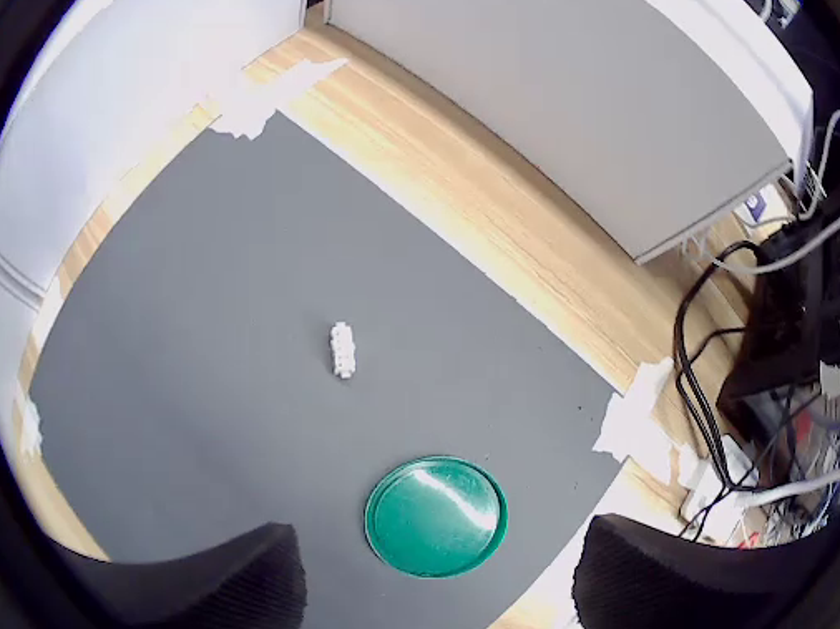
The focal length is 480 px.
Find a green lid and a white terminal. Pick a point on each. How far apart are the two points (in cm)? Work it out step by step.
Green lid: pixel (435, 516), depth ~ 24.8 cm
White terminal: pixel (344, 351), depth ~ 25.7 cm
Offset across the image ~ 11.3 cm
Depth offset = 25.7 - 24.8 = 0.9 cm
Straight-line distance = sqrt(offset across the image**2 + depth offset**2) = sqrt(11.3**2 + 0.9**2) = 11.3 cm
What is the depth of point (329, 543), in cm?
23.1
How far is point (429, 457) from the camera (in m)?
0.259
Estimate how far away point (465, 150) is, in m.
0.332
